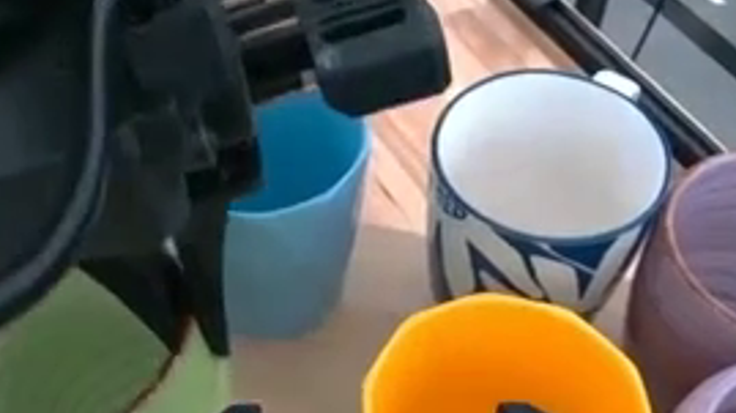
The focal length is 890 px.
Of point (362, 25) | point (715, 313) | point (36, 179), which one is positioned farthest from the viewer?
point (715, 313)

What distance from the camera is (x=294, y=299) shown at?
37.6 centimetres

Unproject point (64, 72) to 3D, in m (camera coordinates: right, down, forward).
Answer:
(-0.061, -0.027, 0.176)

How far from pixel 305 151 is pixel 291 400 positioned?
0.359ft

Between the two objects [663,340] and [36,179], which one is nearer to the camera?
[36,179]

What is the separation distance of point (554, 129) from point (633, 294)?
0.228 ft

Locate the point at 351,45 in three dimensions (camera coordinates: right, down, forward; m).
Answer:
(-0.005, -0.040, 0.226)

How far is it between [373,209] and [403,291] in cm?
22.1

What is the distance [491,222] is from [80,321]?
0.148 m

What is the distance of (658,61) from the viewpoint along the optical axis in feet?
6.774

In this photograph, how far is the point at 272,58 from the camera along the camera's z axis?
0.238m

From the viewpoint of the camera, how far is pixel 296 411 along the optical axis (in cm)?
37.9

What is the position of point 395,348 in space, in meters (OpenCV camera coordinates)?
(0.008, 0.046, 0.286)

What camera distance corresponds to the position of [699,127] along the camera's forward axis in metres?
0.676

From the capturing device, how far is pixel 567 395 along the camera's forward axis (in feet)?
1.007

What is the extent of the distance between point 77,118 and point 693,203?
0.802 feet

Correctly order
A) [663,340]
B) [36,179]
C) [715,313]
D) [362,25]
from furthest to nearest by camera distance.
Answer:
[663,340] > [715,313] > [362,25] > [36,179]

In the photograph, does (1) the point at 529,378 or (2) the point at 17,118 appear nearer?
(2) the point at 17,118

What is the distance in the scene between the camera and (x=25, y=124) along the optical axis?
17.3 centimetres

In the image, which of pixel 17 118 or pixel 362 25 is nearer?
pixel 17 118

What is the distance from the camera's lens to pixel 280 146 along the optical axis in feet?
1.301

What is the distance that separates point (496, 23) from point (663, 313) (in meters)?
0.493

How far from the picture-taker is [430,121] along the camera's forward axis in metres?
0.696
